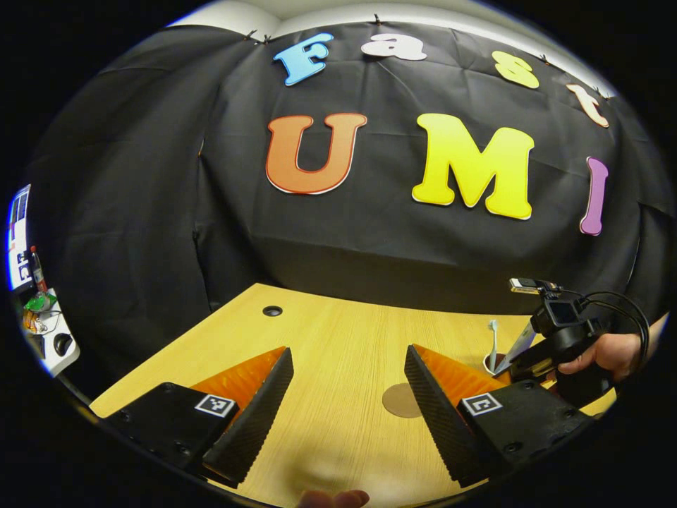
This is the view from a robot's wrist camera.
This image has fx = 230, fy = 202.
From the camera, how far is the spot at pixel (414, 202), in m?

0.546 m

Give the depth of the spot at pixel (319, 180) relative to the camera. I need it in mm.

584 mm

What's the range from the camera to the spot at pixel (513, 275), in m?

0.518 m

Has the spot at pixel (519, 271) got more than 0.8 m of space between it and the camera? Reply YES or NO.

NO

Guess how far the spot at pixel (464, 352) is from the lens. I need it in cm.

42.5 cm

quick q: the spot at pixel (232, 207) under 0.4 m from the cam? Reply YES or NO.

NO

